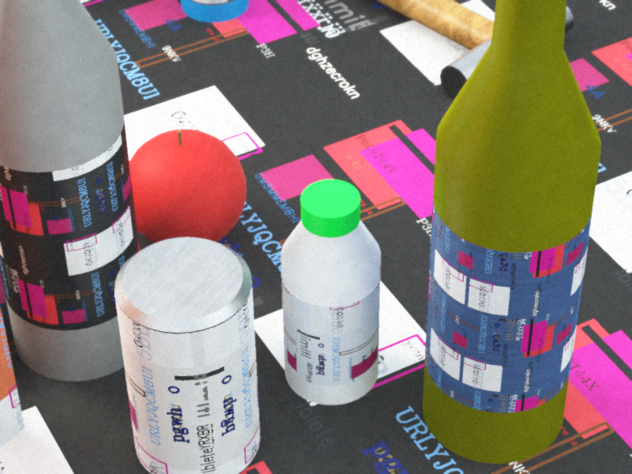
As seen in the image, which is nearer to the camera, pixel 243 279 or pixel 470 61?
pixel 243 279

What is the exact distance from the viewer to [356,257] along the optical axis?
801 millimetres

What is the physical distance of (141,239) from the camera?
96.1 cm

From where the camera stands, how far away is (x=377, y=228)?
966 millimetres

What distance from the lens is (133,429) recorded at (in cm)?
82.1

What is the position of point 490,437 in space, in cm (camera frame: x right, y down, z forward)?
(9.0, 10.3, 81.4)

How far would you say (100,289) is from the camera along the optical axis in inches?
32.91

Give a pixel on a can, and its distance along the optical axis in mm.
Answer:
(189, 356), 747 mm

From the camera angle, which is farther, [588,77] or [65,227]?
[588,77]

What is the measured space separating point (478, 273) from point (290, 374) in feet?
0.528

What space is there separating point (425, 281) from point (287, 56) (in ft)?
0.798

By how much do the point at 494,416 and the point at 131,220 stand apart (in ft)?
0.707

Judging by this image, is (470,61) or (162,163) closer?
(162,163)

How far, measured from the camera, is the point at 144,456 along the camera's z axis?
814 mm

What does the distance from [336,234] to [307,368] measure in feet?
0.298

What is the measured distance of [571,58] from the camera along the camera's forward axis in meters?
1.096

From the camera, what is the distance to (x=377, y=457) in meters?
0.831

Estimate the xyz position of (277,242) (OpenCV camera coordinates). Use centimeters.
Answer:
(-2.3, 0.3, 95.8)
